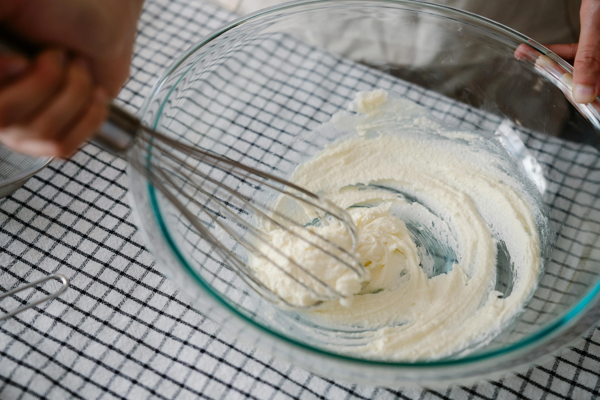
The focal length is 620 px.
The true width of the whipped cream mixture is 15.7 centimeters.
The range from the camera to the whipped cream mixture is 34.1 centimeters.
